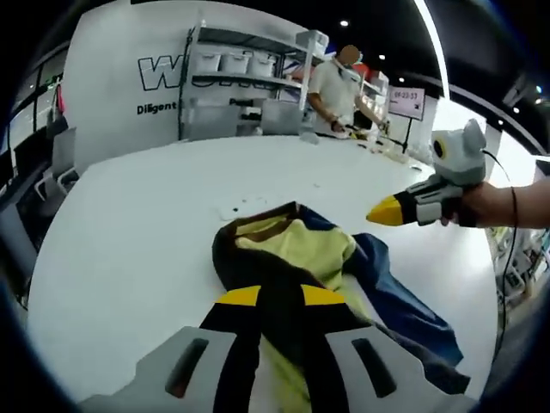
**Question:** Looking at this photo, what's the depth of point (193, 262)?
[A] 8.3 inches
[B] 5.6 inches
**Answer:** A

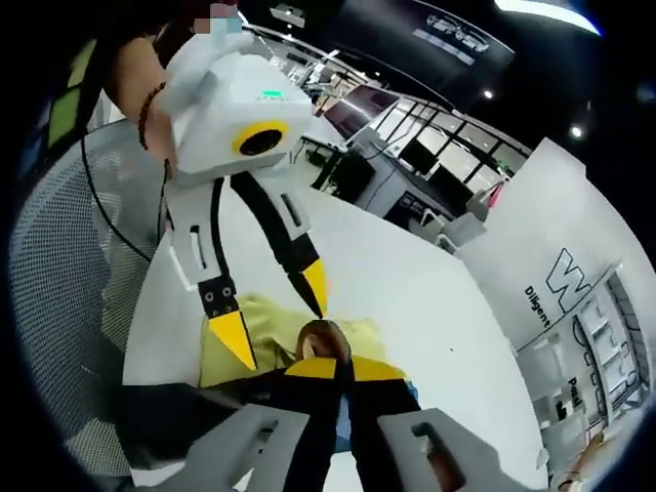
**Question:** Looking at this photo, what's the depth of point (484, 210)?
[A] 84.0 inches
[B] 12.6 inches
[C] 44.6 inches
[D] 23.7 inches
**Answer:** A

